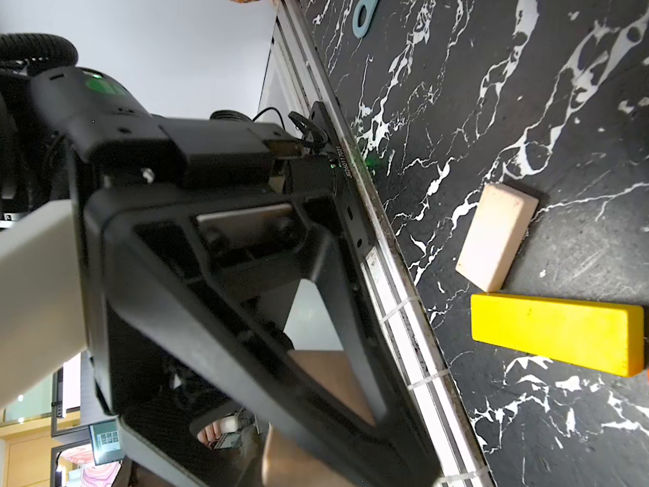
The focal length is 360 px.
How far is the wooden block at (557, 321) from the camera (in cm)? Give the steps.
Actual span ≈ 3.1 cm
Opposite edges: (554, 359), (560, 300)
Span in pixels = sqrt((560 - 554)^2 + (359 - 300)^2) = 59 px
Depth = focal length * actual span / span in pixels = 360 * 3.1 / 59 = 18.9 cm
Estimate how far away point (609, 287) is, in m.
0.181
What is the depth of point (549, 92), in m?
0.200
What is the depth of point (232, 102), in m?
0.653
